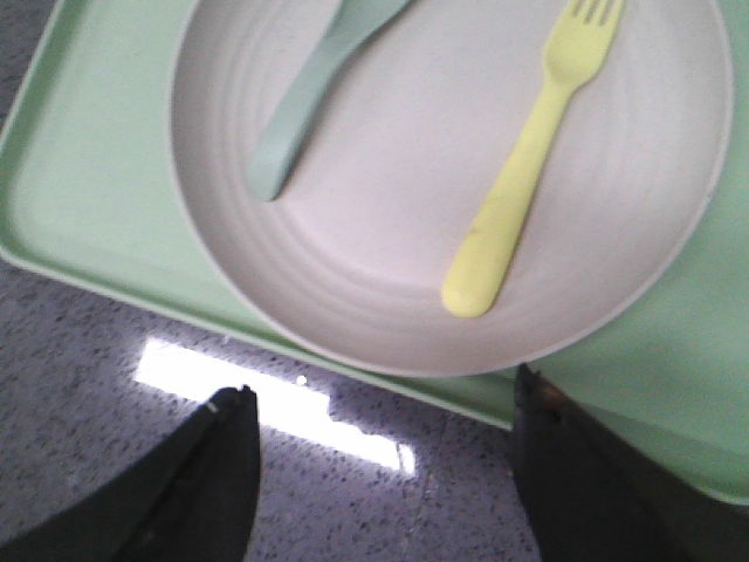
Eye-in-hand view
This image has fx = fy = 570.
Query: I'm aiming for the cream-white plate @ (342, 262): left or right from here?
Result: Left
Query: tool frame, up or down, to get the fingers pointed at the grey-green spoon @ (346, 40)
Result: Up
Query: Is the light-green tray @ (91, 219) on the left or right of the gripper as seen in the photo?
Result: Left
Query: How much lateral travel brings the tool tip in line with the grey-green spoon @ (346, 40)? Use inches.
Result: 0.6 inches left
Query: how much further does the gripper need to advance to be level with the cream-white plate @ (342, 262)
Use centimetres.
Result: About 14.4 centimetres
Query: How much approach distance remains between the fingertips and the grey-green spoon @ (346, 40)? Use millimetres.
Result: About 185 millimetres
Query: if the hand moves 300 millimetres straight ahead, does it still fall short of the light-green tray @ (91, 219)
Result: No
